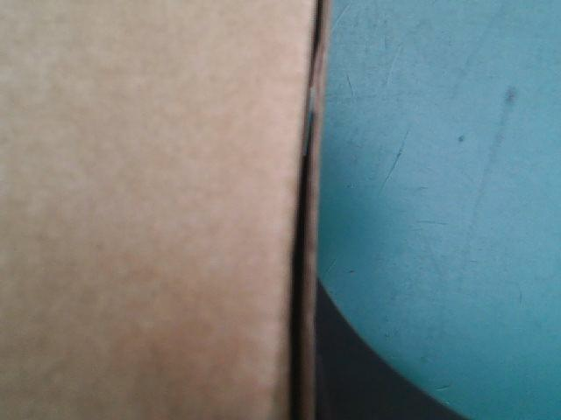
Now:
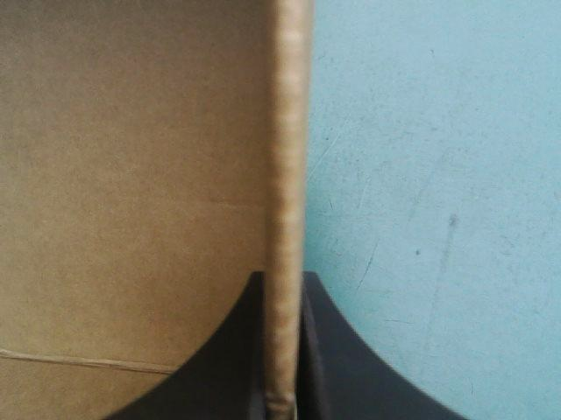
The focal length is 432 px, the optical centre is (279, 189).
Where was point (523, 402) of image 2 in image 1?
out of view
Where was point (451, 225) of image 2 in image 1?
[508, 101]
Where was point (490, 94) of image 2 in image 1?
out of view
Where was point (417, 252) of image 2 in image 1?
[461, 138]
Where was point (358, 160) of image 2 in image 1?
[386, 21]
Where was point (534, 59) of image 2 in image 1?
out of view
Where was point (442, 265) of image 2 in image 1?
[492, 153]
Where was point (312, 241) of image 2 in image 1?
[327, 132]
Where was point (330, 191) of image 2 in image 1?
[349, 65]
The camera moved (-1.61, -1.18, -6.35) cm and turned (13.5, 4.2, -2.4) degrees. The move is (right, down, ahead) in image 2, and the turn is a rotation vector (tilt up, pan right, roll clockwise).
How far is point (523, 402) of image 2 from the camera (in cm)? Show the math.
Same point in image 1: out of view, so can't triangulate
Estimated depth ≈ 31.3 cm
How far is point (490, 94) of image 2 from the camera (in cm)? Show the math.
Same point in image 1: out of view, so can't triangulate
Estimated depth ≈ 36.0 cm
